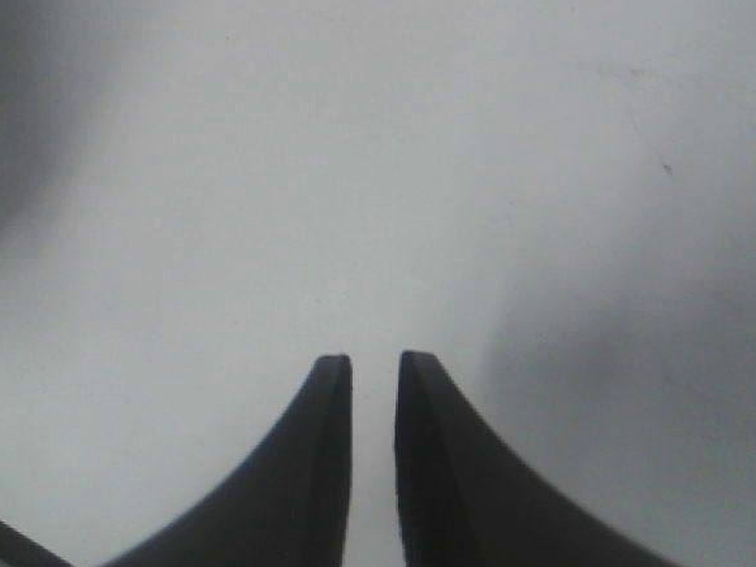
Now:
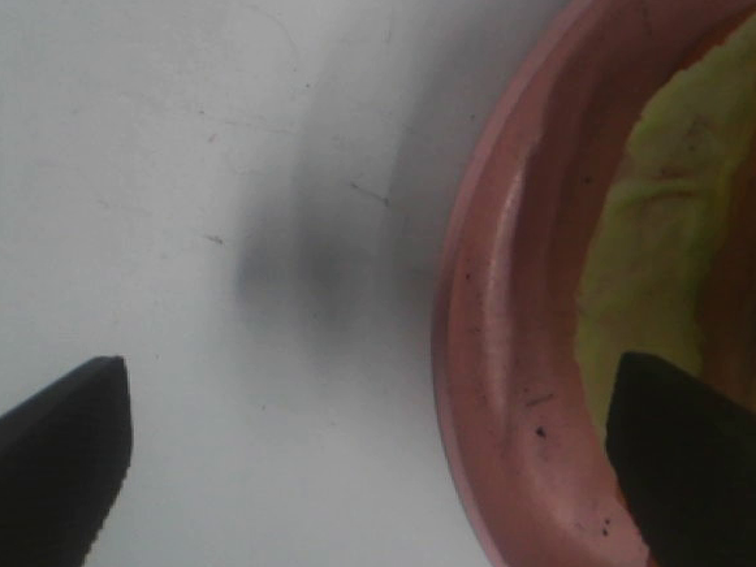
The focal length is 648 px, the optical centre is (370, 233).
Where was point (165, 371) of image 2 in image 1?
[692, 540]
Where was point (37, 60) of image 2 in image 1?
[644, 247]
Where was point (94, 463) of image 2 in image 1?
on the gripper
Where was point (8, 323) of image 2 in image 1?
[557, 455]
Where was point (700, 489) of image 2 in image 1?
on the gripper
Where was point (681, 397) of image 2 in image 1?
on the gripper
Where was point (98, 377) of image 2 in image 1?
on the gripper
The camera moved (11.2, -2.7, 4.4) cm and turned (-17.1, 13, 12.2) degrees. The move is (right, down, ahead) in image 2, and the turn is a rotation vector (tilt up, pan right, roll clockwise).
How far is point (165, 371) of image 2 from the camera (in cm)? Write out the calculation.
Match in image 1: (692, 540)
Lens distortion: small
Without the rotation = (692, 540) rotated by (17.1, -13, -12.2) degrees = (538, 265)
Disparity in x = 538 − 165 = 373 px
Pixels from centre = 538 − 370 = 168 px
Depth = (focal length × move right − pixels from centre × move ahead) ÷ disparity = (648 × 11.2 − 168 × 4.4) ÷ 373 = (7257.6 − 739.2) ÷ 373 = 6518.4 ÷ 373 = 17.5 cm
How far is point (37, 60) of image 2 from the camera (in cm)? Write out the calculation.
Match in image 1: (644, 247)
Lens distortion: small
Without the rotation = (644, 247) rotated by (17.1, -13, -12.2) degrees = (469, 12)
Disparity in x = 469 − 37 = 432 px
Pixels from centre = 469 − 370 = 99 px
Depth = (focal length × move right − pixels from centre × move ahead) ÷ disparity = (648 × 11.2 − 99 × 4.4) ÷ 432 = (7257.6 − 435.6) ÷ 432 = 6822 ÷ 432 = 15.8 cm
